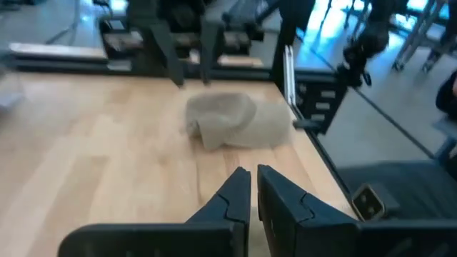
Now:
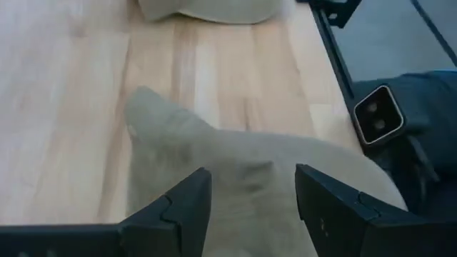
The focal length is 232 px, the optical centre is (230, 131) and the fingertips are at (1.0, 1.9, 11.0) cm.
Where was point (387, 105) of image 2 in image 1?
[371, 196]
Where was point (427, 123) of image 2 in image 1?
[398, 206]
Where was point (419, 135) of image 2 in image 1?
[396, 215]
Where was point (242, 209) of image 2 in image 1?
out of view
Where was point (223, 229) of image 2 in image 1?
out of view
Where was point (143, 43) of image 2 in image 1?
[206, 165]
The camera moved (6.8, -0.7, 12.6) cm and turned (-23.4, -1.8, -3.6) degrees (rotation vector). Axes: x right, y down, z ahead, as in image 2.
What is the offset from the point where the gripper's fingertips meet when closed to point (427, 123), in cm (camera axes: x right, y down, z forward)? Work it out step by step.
In image 1: (398, 206)
Lens distortion: small
Corrected for the turn = (398, 206) rotated by (23.4, 1.8, 3.6) degrees = (398, 120)
Shift in x = 398 − 427 = -29 px
Pixels from centre = 398 − 230 = 168 px
Depth = (focal length × move right − pixels from centre × move ahead) / shift = (232 × 6.8 − 168 × 12.6) / (-29) = (1577.6 − 2116.8) / (-29) = -539.2 / (-29) = 18.6 cm
Right of the camera ≈ 16.0 cm
Down from the camera ≈ -0.6 cm
Offset = (right, down, depth) − fingertips = (16.0, -0.6, 18.6) − (1.0, 1.9, 11.0) = (15.0, -2.5, 7.6) cm
If I closed now, would that point be between the fingertips? no
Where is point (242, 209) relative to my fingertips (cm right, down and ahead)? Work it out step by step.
In image 1: out of view, so can't triangulate
Depth ≈ 16.9 cm
Right of the camera = (x − centre x) × depth / focal length = (242 − 230) × 16.9 / 232 = 0.9 cm
Down from the camera = (y − centre y) × depth / focal length = (209 − 131) × 16.9 / 232 = 5.7 cm
Offset = (right, down, depth) − fingertips = (0.9, 5.7, 16.9) − (1.0, 1.9, 11.0) = (-0.1, 3.8, 5.9) cm
If I closed now, would that point be between the fingertips? no
